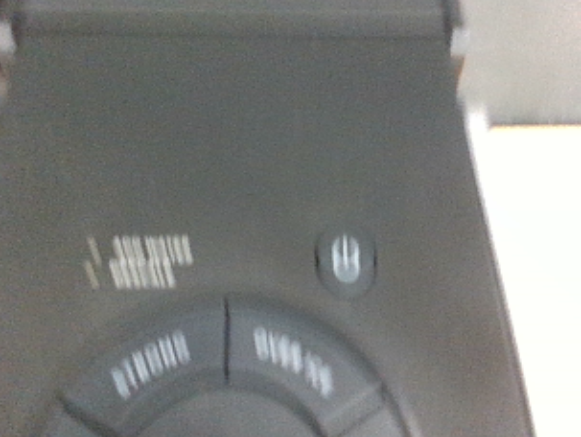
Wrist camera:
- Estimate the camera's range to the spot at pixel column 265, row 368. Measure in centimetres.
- 10.7 cm
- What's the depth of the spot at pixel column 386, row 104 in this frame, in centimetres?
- 13.8 cm
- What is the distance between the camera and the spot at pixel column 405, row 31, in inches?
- 5.9 in
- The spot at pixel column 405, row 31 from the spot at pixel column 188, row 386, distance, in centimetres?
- 10.1 cm
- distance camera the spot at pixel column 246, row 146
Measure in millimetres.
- 131 mm
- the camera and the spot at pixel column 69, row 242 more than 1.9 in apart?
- yes
